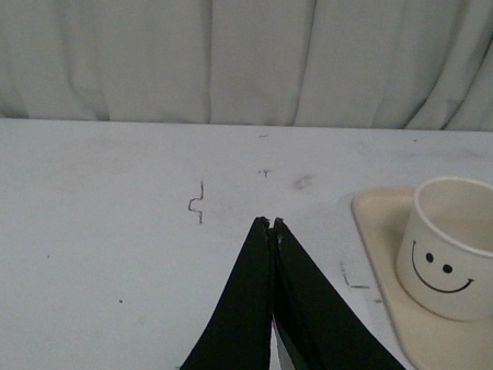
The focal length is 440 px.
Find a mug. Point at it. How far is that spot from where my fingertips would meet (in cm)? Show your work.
Where the fingertips would meet: pixel (258, 221), depth ≈ 10.2 cm
Mug: pixel (474, 273), depth ≈ 32.1 cm
Ahead = object depth − fingertip depth = 32.1 − 10.2 = 21.9 cm
Right of the fingertips ≈ 18.0 cm
Down from the fingertips ≈ 8.5 cm
Straight-line distance = √(ahead² + right² + down²) = √(21.9² + 18.0² + 8.5²) = 29.6 cm
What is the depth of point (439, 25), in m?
0.525
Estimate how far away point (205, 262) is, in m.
0.415
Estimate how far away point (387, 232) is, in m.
0.448
